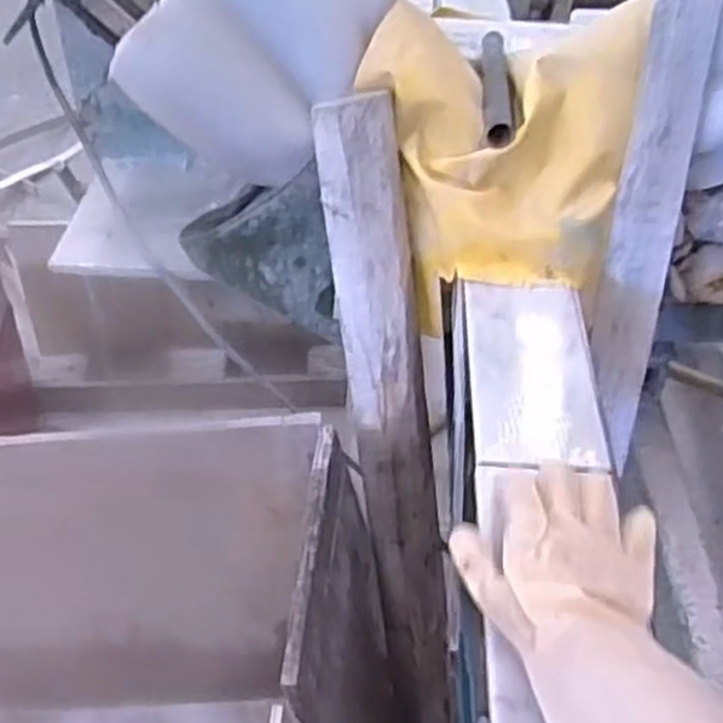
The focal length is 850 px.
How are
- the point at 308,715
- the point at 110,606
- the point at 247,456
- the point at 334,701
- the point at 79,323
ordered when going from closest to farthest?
the point at 308,715, the point at 334,701, the point at 247,456, the point at 110,606, the point at 79,323

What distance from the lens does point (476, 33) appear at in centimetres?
109.1

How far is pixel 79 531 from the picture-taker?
105.3cm

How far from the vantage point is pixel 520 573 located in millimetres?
547

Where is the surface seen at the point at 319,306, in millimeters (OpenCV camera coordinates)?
(-48, -61, 954)

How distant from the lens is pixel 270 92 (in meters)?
0.860

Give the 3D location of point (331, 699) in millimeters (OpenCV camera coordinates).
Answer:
(-29, 330, 824)

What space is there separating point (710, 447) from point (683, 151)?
3.665ft

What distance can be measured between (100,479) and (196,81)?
463 millimetres

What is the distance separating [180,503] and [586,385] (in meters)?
0.522

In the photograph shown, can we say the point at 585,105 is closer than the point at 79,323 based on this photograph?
Yes

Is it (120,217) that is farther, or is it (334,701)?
(120,217)

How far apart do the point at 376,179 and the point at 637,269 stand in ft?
0.889

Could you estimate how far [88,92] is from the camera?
1.088 meters

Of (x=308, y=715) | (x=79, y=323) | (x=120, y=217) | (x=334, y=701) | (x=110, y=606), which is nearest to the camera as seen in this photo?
(x=308, y=715)

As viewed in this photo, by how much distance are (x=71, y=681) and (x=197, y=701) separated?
0.190 metres

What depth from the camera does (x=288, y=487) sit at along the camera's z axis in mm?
978

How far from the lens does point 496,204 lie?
0.852m

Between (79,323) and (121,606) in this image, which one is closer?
(121,606)

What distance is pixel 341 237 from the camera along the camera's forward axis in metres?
0.865

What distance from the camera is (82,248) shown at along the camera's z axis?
0.999 meters

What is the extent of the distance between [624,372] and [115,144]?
70.4cm

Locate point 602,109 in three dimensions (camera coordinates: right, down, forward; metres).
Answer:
(0.232, -0.244, 0.860)
